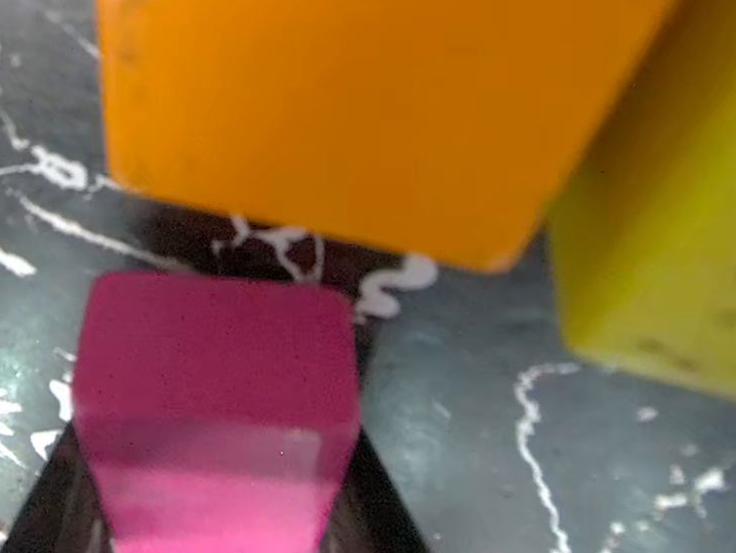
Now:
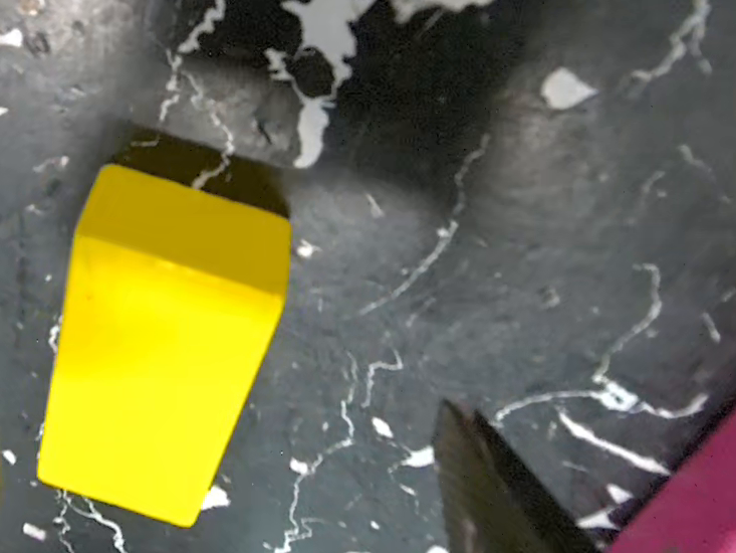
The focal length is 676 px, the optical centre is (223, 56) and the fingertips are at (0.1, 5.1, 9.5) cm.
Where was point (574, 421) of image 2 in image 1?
[44, 210]
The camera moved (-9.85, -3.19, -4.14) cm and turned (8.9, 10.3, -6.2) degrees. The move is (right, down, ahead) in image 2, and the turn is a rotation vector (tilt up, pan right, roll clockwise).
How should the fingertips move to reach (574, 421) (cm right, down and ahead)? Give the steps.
Match in image 1: (44, 210)
Lens distortion: small
Corrected for the turn = (44, 210) rotated by (-8.9, -10.3, 6.2) degrees = (-131, 311)
Disparity in x = -131 - 574 = -705 px
Pixels from centre = -131 - 223 = -354 px
Depth = (focal length * move right - pixels from centre * move ahead) / disparity = (676 * (-9.85) - (-354) * (-4.14)) / (-705) = (-6658.6 - 1465.56) / (-705) = -8124.16 / (-705) = 11.5 cm
Right of the camera: about 6.0 cm
Down from the camera: about 5.8 cm
Offset = (right, down, depth) - fingertips = (6.0, 5.8, 11.5) - (0.1, 5.1, 9.5) = (5.9, 0.7, 2.0) cm
Between the fingers? no
